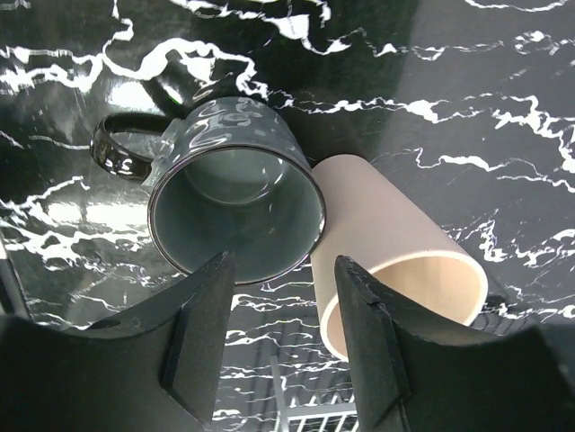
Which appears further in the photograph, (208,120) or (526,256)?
(526,256)

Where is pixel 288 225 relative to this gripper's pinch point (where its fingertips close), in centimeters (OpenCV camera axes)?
(0.2, -1.5, 7.5)

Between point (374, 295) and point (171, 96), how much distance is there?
0.612ft

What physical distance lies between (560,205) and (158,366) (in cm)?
39.0

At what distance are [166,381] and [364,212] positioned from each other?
13.9 centimetres

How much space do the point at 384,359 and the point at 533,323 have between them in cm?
48.1

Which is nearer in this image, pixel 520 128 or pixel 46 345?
pixel 46 345

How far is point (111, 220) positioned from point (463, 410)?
0.271m

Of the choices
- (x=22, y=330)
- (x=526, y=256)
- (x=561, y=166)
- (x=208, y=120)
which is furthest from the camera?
(x=526, y=256)

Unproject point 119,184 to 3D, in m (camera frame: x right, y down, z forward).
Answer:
(-0.121, -0.025, 0.250)

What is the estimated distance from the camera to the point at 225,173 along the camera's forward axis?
258 millimetres

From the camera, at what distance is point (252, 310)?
350 millimetres

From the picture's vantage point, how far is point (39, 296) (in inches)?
11.79

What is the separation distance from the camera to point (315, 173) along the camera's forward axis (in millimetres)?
257

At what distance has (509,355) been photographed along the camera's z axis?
0.040m

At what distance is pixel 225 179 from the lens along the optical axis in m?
0.260

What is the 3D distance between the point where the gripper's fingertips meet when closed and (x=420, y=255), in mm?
59

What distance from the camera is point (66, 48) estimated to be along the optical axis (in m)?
0.198

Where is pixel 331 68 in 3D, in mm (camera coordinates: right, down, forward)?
(28, -97, 226)

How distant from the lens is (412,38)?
0.729ft

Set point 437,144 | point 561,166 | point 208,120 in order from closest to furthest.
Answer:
point 208,120, point 437,144, point 561,166

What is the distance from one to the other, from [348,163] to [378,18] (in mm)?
91

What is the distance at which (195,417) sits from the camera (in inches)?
3.62

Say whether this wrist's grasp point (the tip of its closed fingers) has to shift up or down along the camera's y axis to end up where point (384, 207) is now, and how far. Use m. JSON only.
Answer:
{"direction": "up", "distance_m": 0.026}

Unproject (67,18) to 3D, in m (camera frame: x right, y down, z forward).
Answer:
(-0.121, -0.110, 0.190)

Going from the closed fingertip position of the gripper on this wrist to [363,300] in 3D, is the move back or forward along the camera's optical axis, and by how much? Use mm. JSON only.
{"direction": "back", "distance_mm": 49}
